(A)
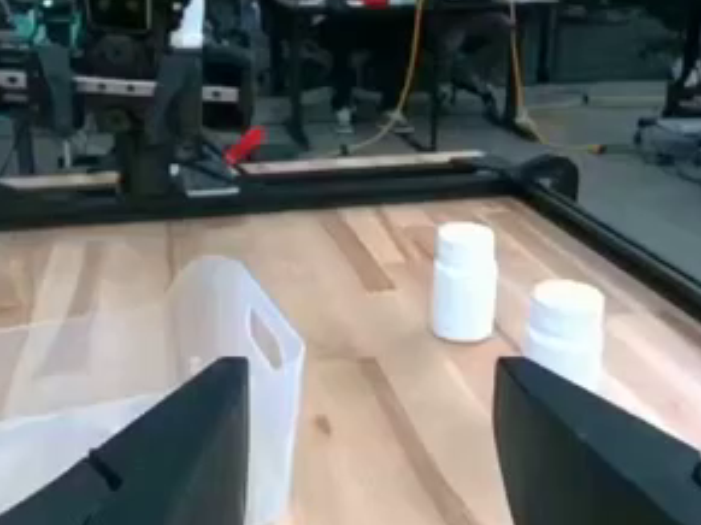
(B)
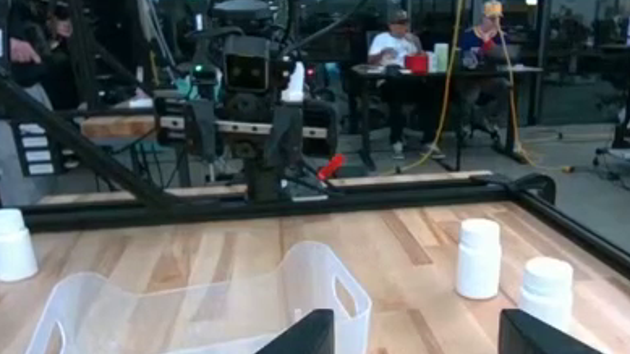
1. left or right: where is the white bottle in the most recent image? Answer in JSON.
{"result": "right"}
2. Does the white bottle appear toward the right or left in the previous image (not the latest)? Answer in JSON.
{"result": "right"}
